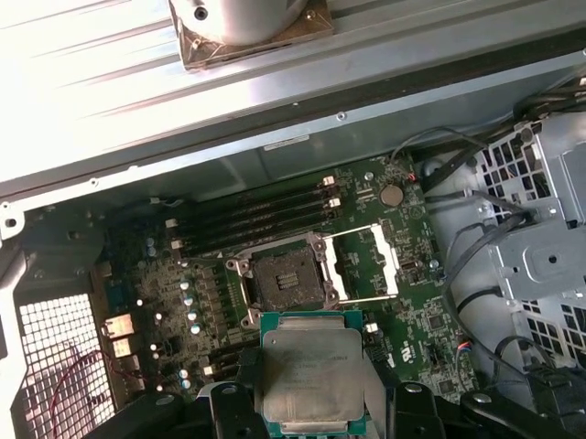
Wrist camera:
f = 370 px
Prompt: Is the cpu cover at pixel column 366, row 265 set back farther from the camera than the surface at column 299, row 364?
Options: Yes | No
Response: Yes

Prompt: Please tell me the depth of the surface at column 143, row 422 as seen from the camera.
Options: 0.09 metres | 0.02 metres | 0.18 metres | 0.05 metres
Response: 0.09 metres

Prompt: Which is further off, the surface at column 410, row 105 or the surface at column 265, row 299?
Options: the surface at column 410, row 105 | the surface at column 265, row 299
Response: the surface at column 265, row 299

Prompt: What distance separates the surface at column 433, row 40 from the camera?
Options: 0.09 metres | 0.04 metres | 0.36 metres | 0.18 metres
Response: 0.36 metres

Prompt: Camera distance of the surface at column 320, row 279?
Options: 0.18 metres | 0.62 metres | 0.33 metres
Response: 0.33 metres

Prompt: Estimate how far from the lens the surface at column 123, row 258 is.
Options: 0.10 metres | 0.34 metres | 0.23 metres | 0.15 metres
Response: 0.34 metres

